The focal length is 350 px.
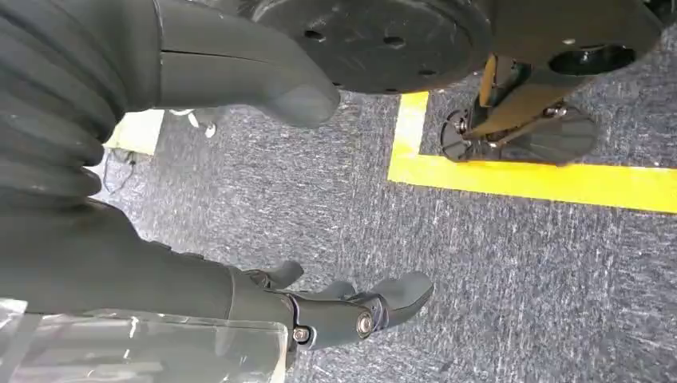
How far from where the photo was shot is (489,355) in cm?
58.8

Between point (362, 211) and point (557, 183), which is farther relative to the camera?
point (362, 211)

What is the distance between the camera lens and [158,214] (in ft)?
4.394

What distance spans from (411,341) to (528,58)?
1.907 ft

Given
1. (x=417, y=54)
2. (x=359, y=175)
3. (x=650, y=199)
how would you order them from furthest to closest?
(x=359, y=175) > (x=650, y=199) > (x=417, y=54)

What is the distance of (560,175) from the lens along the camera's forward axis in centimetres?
55.7

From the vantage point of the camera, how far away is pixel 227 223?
1070 mm

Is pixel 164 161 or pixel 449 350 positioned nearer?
pixel 449 350

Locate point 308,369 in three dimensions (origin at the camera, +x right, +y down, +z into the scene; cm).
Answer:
(-7.3, 41.7, 81.9)

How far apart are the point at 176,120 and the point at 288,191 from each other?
703 mm

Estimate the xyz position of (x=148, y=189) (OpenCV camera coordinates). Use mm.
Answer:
(-780, -19, 1409)

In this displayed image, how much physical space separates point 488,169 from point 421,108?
7.56 inches

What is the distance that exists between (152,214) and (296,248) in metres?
0.799

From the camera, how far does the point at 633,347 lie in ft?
1.577

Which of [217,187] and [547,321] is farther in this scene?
[217,187]

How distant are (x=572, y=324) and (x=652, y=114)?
332 millimetres

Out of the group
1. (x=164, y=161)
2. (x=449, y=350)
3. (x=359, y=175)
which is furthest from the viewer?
(x=164, y=161)

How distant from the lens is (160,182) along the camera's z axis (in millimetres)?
1355

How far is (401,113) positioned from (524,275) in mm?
397

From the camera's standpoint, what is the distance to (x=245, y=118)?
1.077 metres

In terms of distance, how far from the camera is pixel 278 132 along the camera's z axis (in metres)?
0.978

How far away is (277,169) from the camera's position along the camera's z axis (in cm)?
96.3

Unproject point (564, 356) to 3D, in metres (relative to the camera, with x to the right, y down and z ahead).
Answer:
(0.347, 0.250, 0.526)
